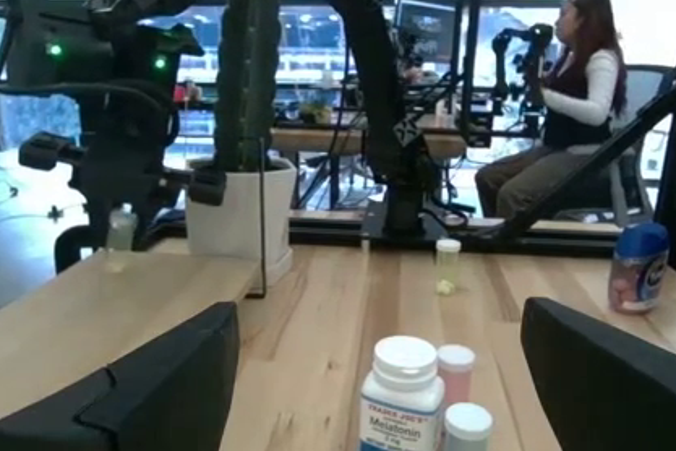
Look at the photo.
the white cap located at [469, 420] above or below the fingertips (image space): below
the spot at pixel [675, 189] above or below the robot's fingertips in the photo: above
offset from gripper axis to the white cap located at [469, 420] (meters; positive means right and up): (0.067, -0.146)
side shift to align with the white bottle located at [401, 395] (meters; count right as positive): 0.031
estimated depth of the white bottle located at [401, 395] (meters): 0.315
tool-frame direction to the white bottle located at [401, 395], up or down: down
